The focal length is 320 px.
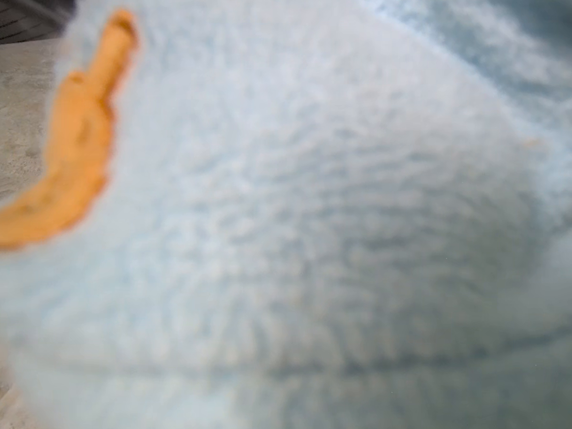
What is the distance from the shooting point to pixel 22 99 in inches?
16.81

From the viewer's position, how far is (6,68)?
0.48 m

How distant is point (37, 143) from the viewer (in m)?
0.37

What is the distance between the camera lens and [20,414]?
0.20 m

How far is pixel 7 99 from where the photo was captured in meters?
0.43

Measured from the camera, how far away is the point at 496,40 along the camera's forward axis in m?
0.05

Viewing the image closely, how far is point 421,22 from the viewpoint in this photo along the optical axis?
58mm

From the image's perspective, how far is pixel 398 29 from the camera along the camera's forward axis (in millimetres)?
59
